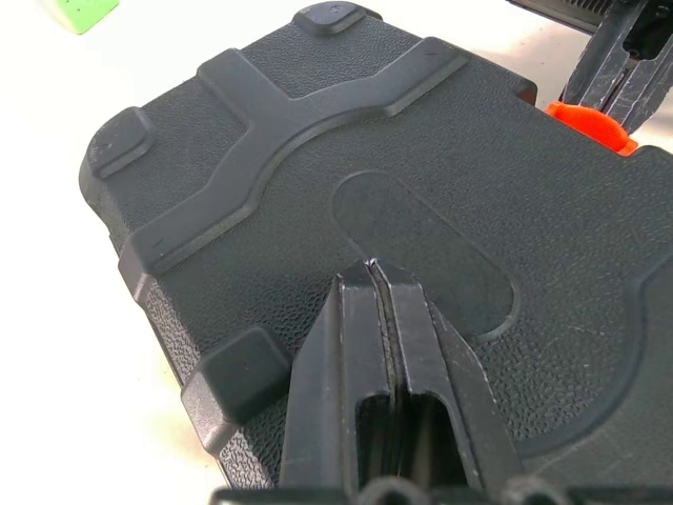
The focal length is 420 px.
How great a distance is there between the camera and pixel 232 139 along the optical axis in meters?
0.143

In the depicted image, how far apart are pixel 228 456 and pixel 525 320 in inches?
3.01

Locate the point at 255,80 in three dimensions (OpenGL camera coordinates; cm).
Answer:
(-3.0, 6.5, -15.4)

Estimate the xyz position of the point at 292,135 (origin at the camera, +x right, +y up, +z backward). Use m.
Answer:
(-0.015, 0.039, -0.137)

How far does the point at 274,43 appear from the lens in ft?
0.538

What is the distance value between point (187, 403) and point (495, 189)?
0.100 metres

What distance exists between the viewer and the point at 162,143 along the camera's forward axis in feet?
0.487

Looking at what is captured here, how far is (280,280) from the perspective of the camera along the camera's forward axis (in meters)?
0.114

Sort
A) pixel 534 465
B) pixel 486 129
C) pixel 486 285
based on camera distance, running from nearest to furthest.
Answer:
1. pixel 534 465
2. pixel 486 285
3. pixel 486 129

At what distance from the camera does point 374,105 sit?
0.448ft

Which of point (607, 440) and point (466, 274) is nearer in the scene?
point (607, 440)

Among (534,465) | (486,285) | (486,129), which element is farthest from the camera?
(486,129)

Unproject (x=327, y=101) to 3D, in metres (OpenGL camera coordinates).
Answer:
(-0.003, 0.052, -0.142)

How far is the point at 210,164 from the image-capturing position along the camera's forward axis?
0.139 meters

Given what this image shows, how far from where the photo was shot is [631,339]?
92 millimetres

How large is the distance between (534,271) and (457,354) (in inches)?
1.91

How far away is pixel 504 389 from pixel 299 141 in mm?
95

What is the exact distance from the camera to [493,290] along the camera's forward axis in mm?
103

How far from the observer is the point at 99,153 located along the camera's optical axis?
0.489 feet

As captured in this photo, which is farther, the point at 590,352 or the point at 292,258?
the point at 292,258

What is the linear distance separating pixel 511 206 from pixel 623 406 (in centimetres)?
5.4
